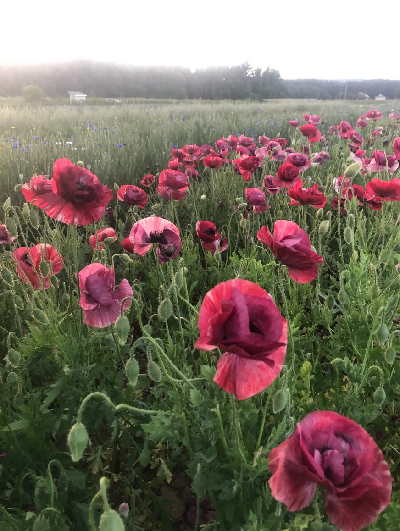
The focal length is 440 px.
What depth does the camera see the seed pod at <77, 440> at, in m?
0.259 m
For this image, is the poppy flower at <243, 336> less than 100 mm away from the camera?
nope
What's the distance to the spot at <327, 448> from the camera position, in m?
0.245 m
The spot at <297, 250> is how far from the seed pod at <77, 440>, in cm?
20.9 cm
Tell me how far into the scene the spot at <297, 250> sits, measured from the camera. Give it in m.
0.347 m
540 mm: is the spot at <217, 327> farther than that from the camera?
nope
